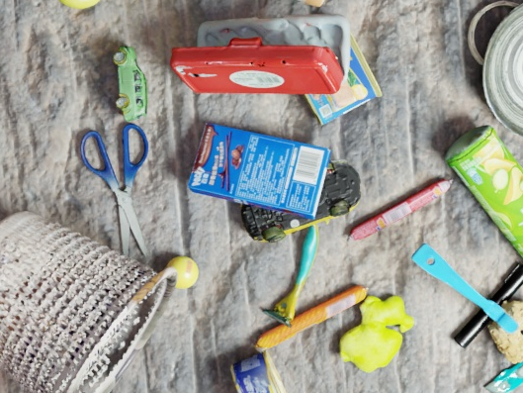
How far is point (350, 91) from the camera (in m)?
1.072
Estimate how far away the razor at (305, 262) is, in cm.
113.5
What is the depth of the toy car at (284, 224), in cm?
111.4
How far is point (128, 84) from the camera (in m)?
1.070
